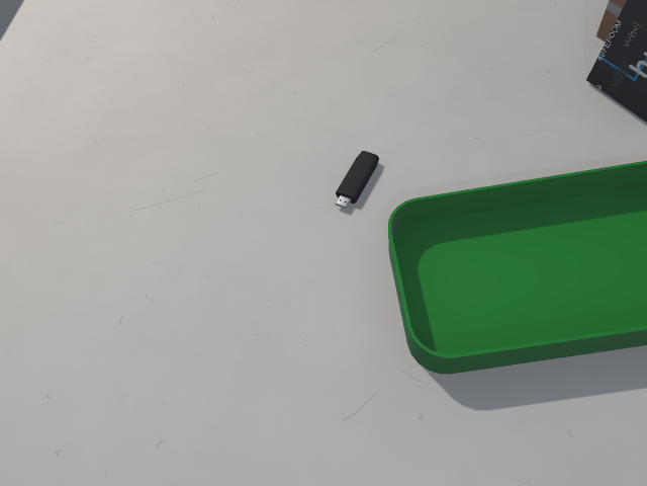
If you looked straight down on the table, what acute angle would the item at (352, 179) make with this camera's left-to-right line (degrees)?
62

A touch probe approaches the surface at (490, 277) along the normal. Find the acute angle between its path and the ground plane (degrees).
90

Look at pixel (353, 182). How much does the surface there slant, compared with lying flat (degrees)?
1

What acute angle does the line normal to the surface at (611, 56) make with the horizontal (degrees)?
11

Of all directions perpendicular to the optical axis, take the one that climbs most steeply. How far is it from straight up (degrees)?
58

